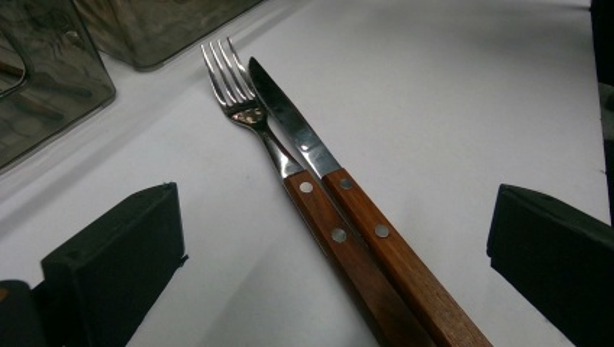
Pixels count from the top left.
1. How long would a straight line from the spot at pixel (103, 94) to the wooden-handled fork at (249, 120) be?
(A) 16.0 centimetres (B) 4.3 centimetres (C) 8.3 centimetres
C
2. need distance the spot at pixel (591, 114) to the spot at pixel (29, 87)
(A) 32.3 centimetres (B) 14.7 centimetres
A
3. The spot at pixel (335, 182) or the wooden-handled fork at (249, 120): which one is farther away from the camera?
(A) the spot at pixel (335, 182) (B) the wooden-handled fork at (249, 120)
B
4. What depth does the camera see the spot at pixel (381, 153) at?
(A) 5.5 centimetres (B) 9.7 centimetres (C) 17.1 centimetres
C
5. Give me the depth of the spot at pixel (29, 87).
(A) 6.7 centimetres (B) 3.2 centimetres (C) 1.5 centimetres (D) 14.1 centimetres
D
